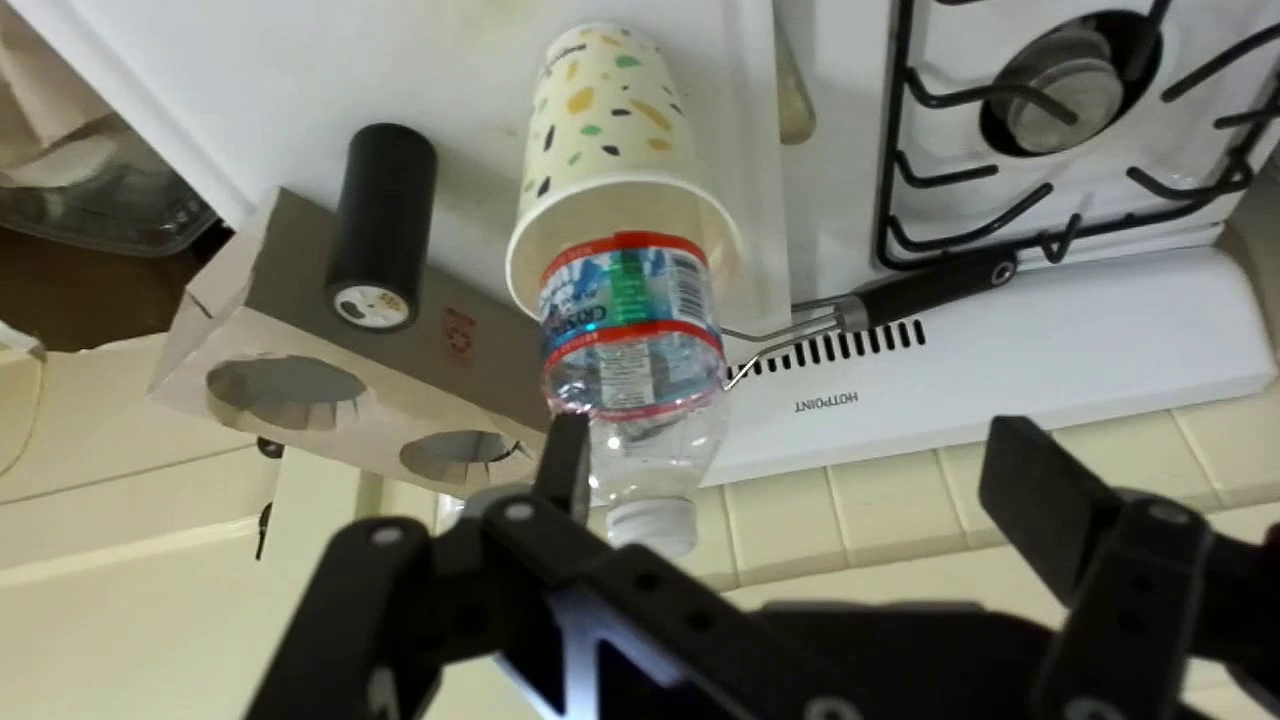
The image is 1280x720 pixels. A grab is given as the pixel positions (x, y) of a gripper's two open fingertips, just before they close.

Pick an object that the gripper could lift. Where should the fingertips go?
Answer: [[935, 197], [977, 137]]

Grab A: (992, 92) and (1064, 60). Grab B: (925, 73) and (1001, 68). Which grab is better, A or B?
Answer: A

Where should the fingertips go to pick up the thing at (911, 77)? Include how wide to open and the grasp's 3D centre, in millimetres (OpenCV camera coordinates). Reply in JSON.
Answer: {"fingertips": [[913, 106], [948, 43]], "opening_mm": 37, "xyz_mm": [149, -151, 386]}

